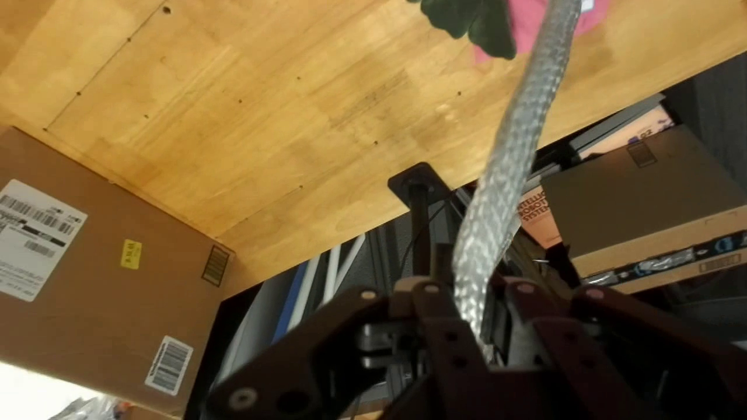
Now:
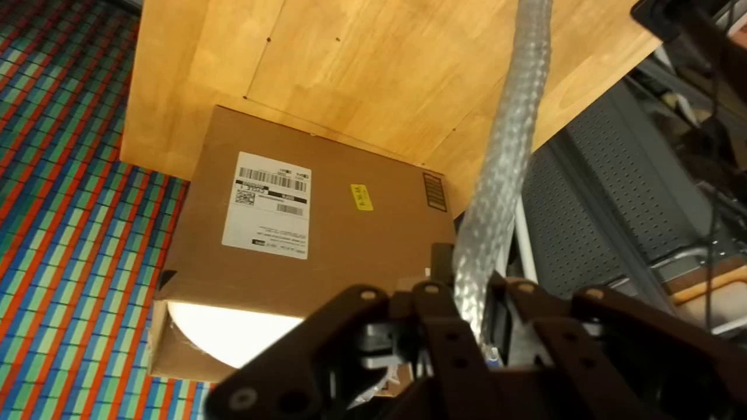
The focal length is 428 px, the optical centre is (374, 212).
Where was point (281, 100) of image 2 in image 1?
[82, 143]
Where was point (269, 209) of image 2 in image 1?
[15, 243]
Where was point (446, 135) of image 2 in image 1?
[239, 221]
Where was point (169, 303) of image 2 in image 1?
out of view
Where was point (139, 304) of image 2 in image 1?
out of view
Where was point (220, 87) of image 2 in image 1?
[20, 113]
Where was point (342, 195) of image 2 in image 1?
[109, 248]
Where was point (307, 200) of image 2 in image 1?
[65, 244]
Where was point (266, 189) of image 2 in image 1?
[23, 223]
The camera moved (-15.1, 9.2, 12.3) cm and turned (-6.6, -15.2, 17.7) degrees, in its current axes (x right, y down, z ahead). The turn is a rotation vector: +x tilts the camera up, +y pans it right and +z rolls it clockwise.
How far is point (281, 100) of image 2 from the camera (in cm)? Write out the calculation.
Same point in image 1: (82, 143)
Lens distortion: small
Without the rotation = (82, 143) rotated by (6.6, 15.2, -17.7) degrees = (209, 170)
Parallax in x = 209 - 281 = -72 px
Pixels from centre = 209 - 374 = -165 px
Depth = (focal length · move right - pixels from centre · move ahead) / parallax = (428 · (-15.1) - (-165) · 12.3) / (-72) = (-6462.8 - (-2029.5)) / (-72) = -4433.3 / (-72) = 61.6 cm
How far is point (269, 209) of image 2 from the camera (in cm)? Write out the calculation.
Same point in image 1: (15, 243)
Lens distortion: small
Without the rotation = (15, 243) rotated by (6.6, 15.2, -17.7) degrees = (192, 268)
Parallax in x = 192 - 269 = -77 px
Pixels from centre = 192 - 374 = -182 px
Depth = (focal length · move right - pixels from centre · move ahead) / parallax = (428 · (-15.1) - (-182) · 12.3) / (-77) = (-6462.8 - (-2238.6)) / (-77) = -4224.2 / (-77) = 54.9 cm
